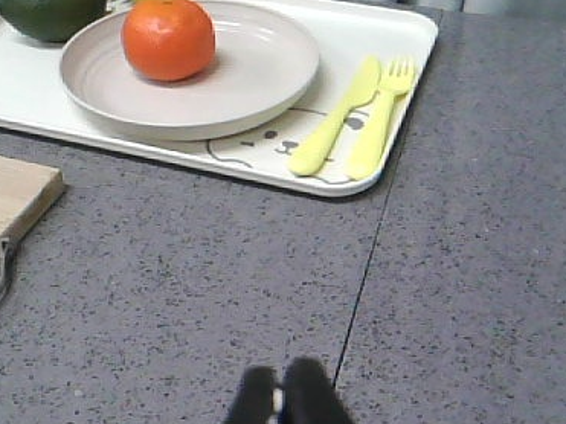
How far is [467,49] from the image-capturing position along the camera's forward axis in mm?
648

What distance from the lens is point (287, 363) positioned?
385 mm

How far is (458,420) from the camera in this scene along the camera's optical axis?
36.1 centimetres

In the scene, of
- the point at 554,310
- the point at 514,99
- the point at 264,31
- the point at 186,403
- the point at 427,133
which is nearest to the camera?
the point at 186,403

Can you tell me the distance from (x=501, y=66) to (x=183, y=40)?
10.34 inches

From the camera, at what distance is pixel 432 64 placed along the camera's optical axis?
62.6 centimetres

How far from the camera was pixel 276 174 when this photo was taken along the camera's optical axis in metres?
0.486

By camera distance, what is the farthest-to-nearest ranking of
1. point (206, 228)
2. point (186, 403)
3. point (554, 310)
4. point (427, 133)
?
1. point (427, 133)
2. point (206, 228)
3. point (554, 310)
4. point (186, 403)

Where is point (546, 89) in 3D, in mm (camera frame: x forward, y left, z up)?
(597, -208, 97)

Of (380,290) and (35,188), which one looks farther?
(35,188)

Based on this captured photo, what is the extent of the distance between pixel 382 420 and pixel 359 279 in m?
0.094

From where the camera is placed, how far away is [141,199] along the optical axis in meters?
0.488

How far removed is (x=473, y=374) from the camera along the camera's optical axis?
1.252 ft

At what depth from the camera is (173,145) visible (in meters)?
0.530

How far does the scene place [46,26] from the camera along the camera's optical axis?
61.6cm

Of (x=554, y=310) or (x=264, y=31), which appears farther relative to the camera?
(x=264, y=31)

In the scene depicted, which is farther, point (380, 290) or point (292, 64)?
point (292, 64)

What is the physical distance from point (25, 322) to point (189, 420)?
11.3 cm

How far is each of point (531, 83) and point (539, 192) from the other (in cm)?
14.3

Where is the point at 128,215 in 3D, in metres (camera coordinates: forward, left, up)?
(0.476, 0.098, -0.002)

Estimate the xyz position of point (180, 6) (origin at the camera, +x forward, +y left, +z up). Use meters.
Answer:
(0.566, 0.077, 0.154)

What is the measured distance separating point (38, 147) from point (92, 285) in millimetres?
153

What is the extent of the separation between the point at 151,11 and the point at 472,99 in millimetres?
253
